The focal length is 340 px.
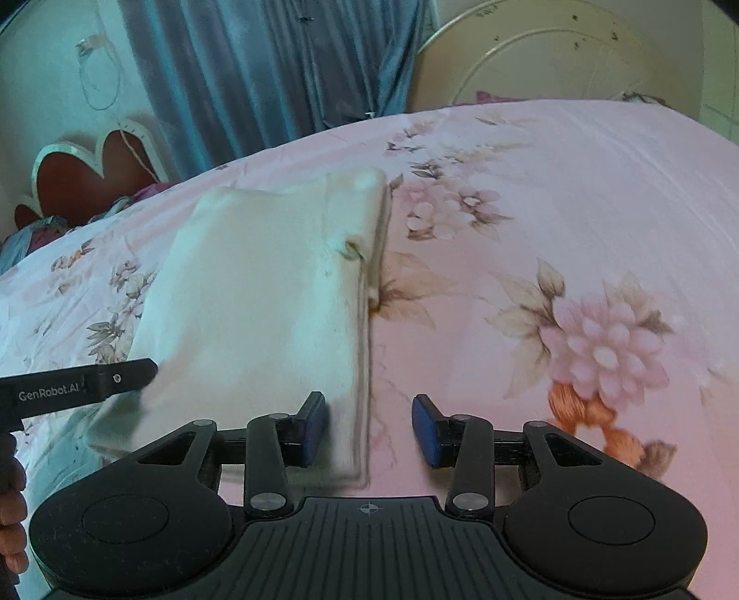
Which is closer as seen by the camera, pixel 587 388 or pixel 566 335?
pixel 587 388

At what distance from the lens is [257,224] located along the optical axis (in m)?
0.260

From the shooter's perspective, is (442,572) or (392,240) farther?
(392,240)

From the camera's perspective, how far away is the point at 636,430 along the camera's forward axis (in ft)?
0.405

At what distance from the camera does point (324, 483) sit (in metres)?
0.127

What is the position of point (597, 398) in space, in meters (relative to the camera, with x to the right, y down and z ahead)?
(0.117, 0.040, 0.142)

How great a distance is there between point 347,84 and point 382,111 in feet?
0.667

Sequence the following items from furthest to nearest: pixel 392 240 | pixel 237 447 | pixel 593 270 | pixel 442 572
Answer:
pixel 392 240 → pixel 593 270 → pixel 237 447 → pixel 442 572

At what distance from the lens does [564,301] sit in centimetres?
18.9

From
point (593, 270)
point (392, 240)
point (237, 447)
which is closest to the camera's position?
point (237, 447)

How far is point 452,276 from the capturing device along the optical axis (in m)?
0.228

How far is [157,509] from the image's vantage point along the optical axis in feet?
0.157

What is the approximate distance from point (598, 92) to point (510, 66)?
55.2cm

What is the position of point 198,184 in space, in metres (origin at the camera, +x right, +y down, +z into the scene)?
(-0.263, -0.212, 0.466)

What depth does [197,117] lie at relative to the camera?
1.236 m

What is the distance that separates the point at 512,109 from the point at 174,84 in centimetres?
147.5

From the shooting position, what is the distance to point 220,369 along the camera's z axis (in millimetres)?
165

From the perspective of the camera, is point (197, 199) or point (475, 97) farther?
point (475, 97)

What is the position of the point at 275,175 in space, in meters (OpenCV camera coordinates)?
(-0.119, -0.189, 0.412)

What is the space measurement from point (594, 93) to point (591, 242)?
1818 millimetres

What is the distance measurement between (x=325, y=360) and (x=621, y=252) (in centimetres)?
22.6

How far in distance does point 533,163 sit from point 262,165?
1.186 feet

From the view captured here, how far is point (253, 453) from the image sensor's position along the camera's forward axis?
0.250ft
